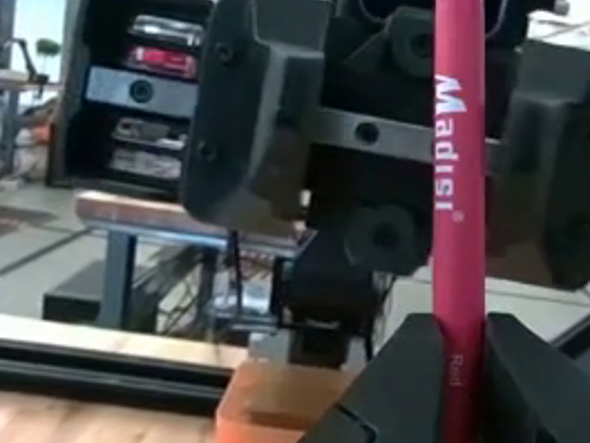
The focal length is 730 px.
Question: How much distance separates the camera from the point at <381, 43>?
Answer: 20.1 cm

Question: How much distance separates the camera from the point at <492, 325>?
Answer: 9.8 cm

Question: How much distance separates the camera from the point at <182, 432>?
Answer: 63.0 cm

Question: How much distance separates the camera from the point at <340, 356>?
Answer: 65.4 cm

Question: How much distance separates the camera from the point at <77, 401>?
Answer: 67.0 cm

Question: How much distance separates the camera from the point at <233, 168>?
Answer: 20.2 cm

